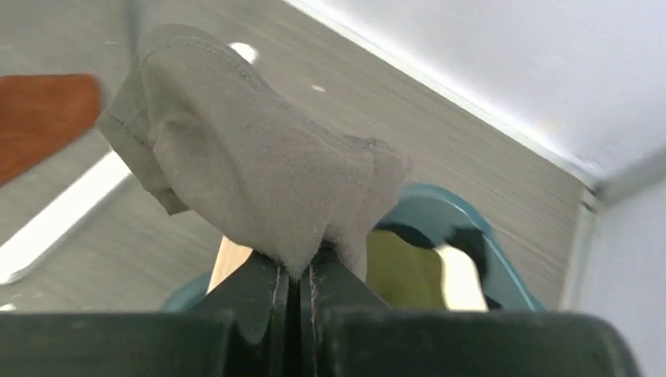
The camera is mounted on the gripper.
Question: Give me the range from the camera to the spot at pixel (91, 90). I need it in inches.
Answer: 20.6 in.

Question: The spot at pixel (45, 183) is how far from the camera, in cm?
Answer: 47.7 cm.

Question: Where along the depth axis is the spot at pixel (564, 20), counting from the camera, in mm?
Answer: 581 mm.

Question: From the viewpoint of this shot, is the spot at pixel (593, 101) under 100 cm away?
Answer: Yes.

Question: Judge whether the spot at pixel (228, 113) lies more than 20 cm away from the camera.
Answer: No.

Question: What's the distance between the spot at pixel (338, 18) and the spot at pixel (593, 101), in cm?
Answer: 36.1 cm.

